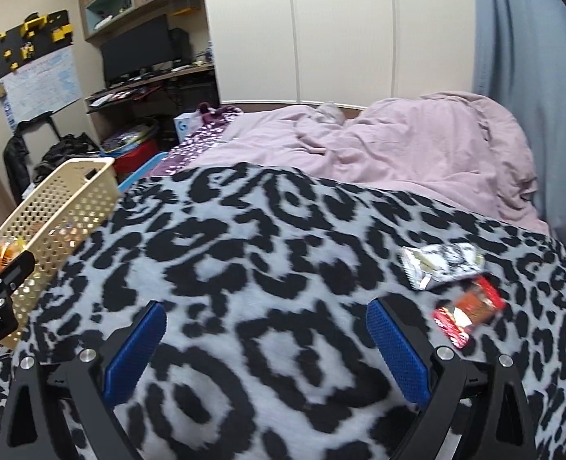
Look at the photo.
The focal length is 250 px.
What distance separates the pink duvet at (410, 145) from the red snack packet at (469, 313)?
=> 624 millimetres
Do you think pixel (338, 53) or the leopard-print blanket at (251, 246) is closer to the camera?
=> The leopard-print blanket at (251, 246)
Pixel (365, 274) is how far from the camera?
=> 183 millimetres
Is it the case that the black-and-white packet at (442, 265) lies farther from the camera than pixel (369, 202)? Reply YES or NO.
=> NO
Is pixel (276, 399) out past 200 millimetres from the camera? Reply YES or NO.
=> NO
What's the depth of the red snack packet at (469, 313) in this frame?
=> 141 millimetres
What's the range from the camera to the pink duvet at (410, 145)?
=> 632 millimetres
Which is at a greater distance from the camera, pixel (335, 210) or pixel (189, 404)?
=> Pixel (335, 210)
